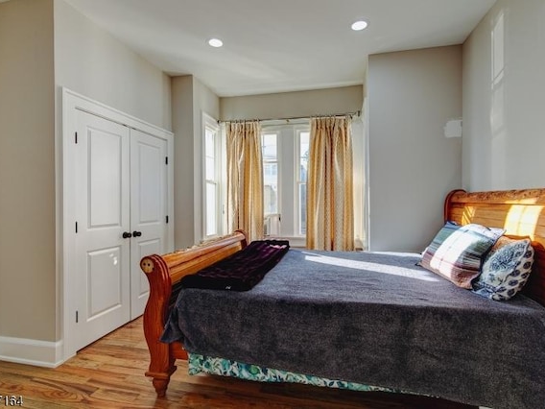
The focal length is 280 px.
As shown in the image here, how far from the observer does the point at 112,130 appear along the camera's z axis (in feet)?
9.11

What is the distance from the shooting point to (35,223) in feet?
7.45

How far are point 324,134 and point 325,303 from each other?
2.82 metres

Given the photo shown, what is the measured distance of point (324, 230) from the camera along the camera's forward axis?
12.7 ft

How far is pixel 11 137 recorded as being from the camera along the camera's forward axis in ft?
7.61

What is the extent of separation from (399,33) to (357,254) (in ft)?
7.18

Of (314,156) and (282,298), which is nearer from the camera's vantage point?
(282,298)

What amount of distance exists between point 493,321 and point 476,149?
1.87m

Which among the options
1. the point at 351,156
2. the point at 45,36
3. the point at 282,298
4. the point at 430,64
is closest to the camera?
the point at 282,298

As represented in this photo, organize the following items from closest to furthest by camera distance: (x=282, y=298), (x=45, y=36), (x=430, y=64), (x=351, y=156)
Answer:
1. (x=282, y=298)
2. (x=45, y=36)
3. (x=430, y=64)
4. (x=351, y=156)

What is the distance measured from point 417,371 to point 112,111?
313cm

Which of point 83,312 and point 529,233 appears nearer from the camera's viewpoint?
point 529,233

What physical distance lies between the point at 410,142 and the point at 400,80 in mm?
685

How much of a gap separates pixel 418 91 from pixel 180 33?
2492mm

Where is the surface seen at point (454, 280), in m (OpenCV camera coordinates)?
(1.18, 0.49, 1.83)

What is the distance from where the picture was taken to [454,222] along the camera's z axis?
2654 millimetres

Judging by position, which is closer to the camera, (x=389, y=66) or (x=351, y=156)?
(x=389, y=66)

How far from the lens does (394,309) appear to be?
1.47 meters

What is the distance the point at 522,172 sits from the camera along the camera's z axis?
1.98 m

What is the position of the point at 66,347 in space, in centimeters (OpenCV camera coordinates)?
(-162, 112, 229)

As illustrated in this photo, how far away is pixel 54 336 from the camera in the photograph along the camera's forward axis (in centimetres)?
224

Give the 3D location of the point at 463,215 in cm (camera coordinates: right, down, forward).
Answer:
(177, 10, 259)

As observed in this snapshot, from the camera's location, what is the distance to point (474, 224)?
2.27 metres
